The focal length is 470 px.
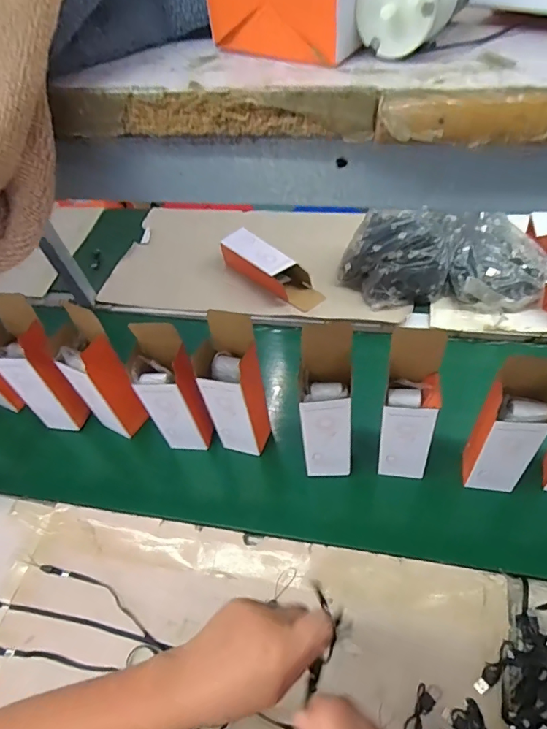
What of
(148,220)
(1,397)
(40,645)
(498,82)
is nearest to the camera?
(498,82)

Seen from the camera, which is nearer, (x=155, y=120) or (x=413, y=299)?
(x=155, y=120)

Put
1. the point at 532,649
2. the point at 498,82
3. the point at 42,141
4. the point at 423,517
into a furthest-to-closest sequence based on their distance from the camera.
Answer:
1. the point at 423,517
2. the point at 532,649
3. the point at 42,141
4. the point at 498,82

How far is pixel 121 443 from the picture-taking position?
2.627 ft

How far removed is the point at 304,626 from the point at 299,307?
633 millimetres

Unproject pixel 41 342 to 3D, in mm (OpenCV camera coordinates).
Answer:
(-338, -31, 690)

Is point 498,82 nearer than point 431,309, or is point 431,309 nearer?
point 498,82

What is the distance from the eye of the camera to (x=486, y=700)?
0.485 meters

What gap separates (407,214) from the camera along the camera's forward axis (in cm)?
82.7

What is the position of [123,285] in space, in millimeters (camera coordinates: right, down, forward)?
(-323, -168, 1019)

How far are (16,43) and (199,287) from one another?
89.3 centimetres

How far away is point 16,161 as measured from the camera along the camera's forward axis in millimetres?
173

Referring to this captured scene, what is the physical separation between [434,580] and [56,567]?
0.509 m

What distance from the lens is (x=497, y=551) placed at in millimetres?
708

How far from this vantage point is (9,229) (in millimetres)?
189

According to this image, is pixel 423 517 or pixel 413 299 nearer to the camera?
pixel 423 517

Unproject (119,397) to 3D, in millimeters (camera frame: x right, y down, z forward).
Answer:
(-237, 52, 720)

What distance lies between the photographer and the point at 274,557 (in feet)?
1.972

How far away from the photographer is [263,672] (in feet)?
1.026

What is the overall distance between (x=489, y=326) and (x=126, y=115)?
749mm

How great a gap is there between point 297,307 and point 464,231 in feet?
1.099

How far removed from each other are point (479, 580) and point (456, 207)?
0.524m

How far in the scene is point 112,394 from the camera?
70.7cm
